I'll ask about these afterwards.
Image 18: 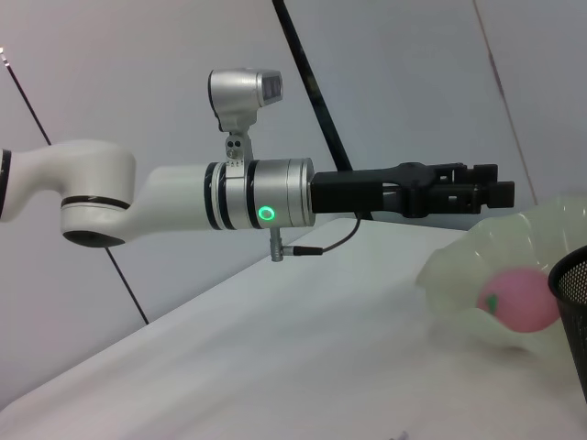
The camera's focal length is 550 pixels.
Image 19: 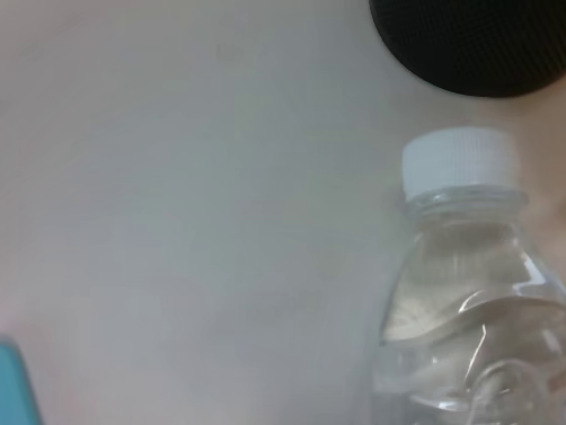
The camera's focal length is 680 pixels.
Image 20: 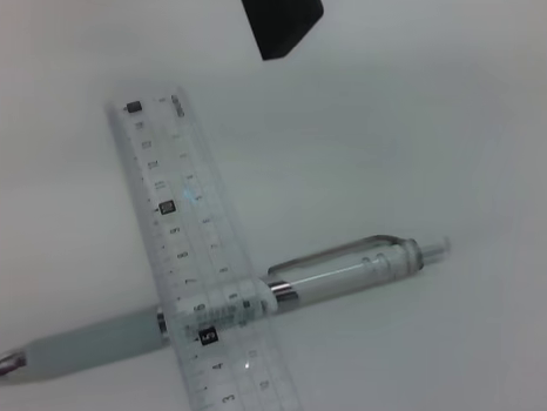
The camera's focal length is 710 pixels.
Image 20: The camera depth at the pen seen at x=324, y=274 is 22.6cm.
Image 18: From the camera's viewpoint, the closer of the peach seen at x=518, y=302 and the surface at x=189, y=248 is the peach seen at x=518, y=302.
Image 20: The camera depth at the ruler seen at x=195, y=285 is 23.0cm.
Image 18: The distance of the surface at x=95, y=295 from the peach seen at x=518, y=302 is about 62.5cm.
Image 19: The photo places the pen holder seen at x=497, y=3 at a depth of 18.0cm.
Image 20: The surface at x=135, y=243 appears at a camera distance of 24.1cm.
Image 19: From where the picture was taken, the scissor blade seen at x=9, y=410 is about 20.1cm away.
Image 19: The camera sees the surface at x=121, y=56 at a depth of 23.5cm.
